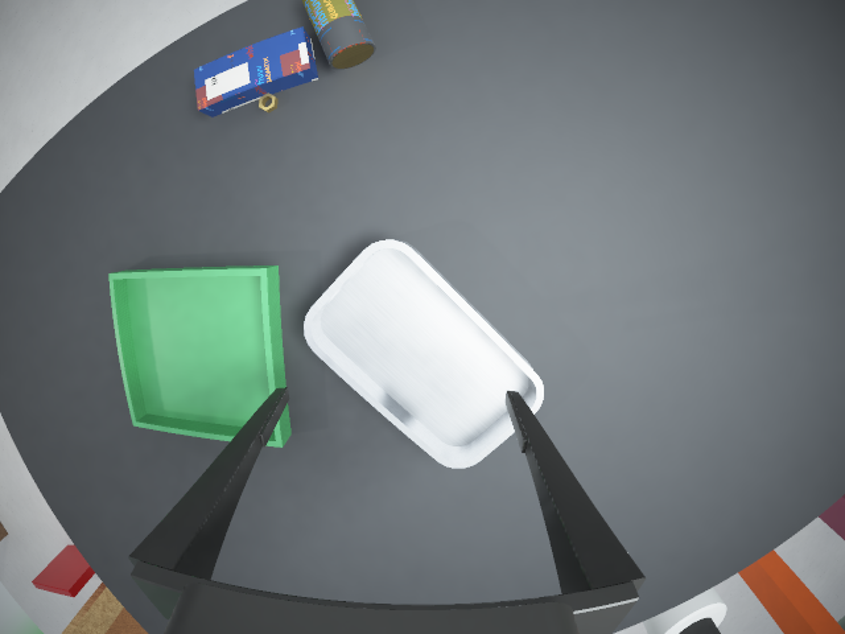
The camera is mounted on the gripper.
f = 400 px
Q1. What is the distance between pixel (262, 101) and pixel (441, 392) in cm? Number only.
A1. 19.6

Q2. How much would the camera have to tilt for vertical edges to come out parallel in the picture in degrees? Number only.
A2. 78

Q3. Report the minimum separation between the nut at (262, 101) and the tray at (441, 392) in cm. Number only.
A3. 9.9

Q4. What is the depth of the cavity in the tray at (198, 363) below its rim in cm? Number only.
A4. 1.4

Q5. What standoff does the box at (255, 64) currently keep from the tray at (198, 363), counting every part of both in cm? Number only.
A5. 9.1

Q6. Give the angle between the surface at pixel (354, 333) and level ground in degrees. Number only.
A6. 0

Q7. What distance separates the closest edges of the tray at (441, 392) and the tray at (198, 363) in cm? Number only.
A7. 2.1

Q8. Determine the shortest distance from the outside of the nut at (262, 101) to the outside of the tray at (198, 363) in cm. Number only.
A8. 8.9

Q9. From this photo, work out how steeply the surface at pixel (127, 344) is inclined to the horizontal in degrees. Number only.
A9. 86

